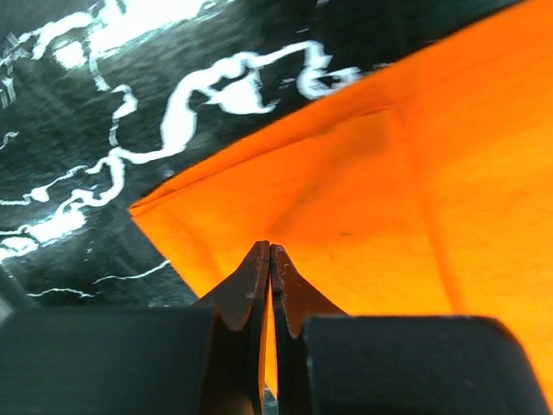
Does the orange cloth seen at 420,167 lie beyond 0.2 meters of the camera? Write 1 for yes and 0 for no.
0

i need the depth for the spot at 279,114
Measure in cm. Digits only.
13.7

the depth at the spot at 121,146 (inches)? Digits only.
5.6

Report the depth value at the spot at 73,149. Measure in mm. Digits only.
144

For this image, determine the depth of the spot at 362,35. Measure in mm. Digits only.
124

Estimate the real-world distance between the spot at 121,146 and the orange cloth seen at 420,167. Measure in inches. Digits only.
4.7

